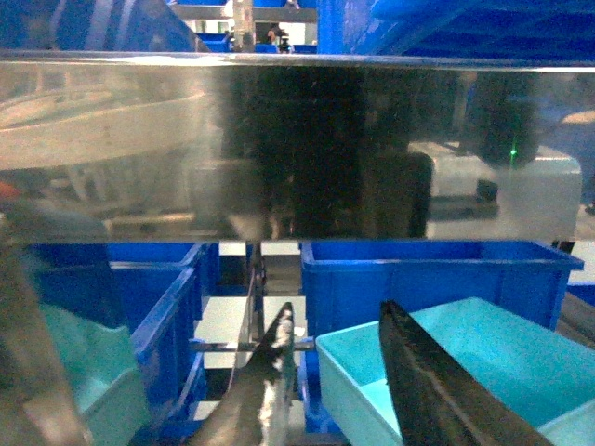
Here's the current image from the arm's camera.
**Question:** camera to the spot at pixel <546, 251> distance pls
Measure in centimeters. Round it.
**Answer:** 71 cm

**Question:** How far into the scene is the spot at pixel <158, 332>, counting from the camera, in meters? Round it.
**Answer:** 0.40 m

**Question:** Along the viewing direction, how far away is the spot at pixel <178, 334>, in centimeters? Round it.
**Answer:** 54 cm

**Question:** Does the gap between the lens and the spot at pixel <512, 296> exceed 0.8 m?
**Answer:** no

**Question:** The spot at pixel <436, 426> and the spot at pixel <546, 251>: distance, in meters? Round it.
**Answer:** 0.77 m

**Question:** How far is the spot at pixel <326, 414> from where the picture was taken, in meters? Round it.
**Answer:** 0.56 m

